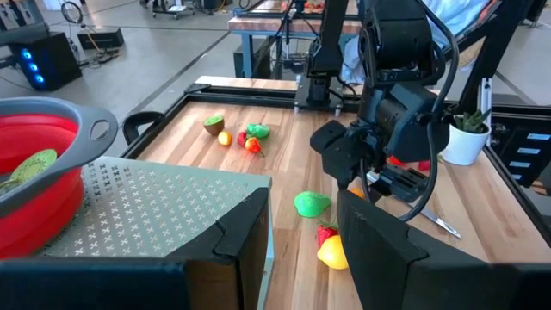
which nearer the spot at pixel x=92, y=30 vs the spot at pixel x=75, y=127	the spot at pixel x=75, y=127
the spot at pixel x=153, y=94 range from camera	290.4 cm
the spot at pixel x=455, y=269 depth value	4.6 cm
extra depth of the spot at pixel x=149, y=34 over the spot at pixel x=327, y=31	403.7 cm
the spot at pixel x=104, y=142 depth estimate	22.7 cm
